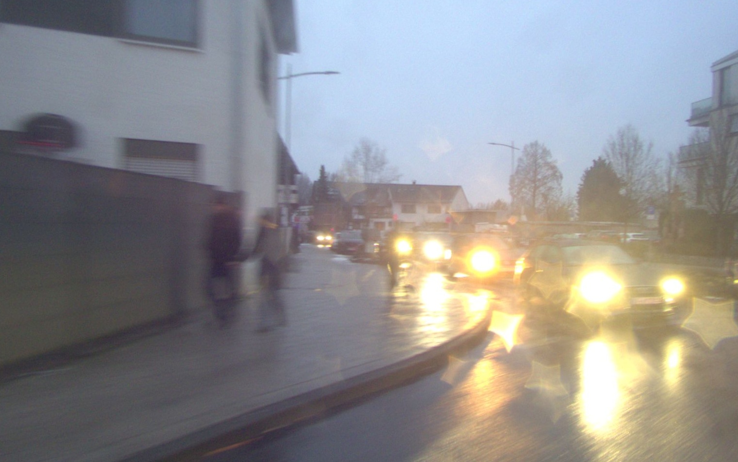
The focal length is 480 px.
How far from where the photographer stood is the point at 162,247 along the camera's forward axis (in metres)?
6.48

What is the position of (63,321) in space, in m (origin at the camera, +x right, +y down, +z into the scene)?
(-3.11, 0.88, 4.90)

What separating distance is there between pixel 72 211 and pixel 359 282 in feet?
30.5

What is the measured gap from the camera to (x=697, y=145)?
970 inches

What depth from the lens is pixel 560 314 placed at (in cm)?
933

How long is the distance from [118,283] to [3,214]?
5.22ft

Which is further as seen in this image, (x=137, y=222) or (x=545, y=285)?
(x=545, y=285)

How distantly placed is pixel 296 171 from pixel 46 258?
32.8 meters

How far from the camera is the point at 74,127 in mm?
8196

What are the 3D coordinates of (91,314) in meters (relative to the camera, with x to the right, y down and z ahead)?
(-3.01, 0.87, 5.22)

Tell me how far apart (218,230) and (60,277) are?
2.03m

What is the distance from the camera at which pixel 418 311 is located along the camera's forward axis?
8.60 meters

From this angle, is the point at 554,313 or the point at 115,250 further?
the point at 554,313

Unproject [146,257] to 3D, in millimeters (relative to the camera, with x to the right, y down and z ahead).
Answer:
(-2811, 314, 6087)

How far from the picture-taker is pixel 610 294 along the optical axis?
8175 mm

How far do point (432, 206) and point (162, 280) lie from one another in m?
73.3

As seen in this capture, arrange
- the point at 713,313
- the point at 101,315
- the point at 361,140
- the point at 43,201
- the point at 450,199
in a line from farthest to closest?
1. the point at 450,199
2. the point at 361,140
3. the point at 713,313
4. the point at 101,315
5. the point at 43,201

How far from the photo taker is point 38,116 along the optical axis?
774cm

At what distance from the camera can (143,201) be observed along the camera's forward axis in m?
6.05

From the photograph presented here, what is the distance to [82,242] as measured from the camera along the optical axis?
507 centimetres

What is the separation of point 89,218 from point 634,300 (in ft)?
26.5

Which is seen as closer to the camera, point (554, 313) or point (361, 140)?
point (554, 313)

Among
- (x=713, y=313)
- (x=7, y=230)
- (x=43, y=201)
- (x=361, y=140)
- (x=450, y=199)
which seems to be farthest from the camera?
(x=450, y=199)
